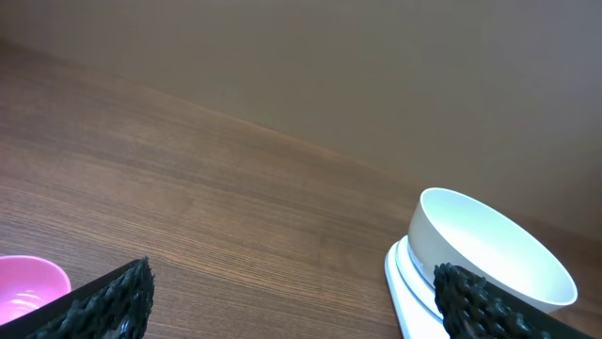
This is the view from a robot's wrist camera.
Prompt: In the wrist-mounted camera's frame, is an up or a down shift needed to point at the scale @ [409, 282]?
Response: down

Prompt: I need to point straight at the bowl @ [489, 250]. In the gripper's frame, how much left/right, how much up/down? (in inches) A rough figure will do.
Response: 10 to the right, 8 down

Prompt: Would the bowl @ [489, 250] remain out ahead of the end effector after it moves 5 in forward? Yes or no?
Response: yes

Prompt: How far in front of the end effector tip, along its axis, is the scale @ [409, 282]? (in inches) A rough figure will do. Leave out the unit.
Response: 7

